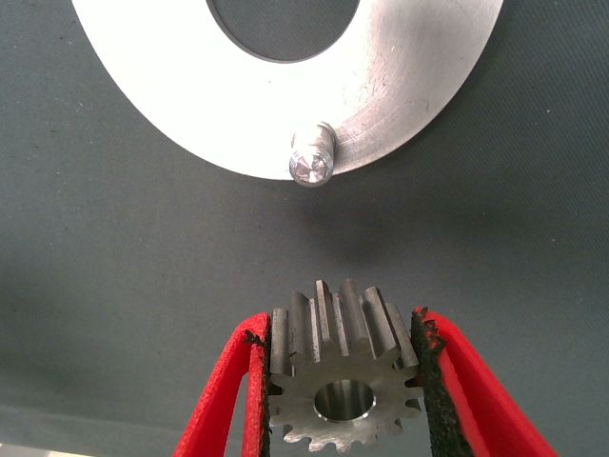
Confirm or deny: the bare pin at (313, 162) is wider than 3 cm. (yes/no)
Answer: No.
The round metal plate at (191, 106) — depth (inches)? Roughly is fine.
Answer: 5 in, roughly.
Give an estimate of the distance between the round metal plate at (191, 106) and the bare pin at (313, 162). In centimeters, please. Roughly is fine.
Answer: I'd say 5 cm.
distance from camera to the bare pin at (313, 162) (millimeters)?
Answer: Somewhere near 114 mm.
